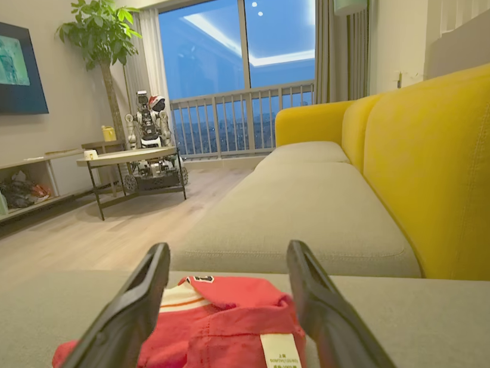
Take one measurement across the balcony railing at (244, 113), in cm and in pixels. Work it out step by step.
True size ≈ 75.5 cm
Edge pixels: (241, 90), (250, 154)
Apparent size = √((250 − 241)² + (154 − 90)²) = 65 px
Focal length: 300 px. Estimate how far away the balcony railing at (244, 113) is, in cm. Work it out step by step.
Depth = focal length × true size ÷ apparent size = 300 × 75.5 ÷ 65 = 348.5 cm
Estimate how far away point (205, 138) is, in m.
3.80
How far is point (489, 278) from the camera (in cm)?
46.6
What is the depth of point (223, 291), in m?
0.30
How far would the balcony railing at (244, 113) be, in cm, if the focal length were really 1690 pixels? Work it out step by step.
Depth = focal length × true size ÷ apparent size = 1690 × 75.5 ÷ 65 = 1963.0 cm
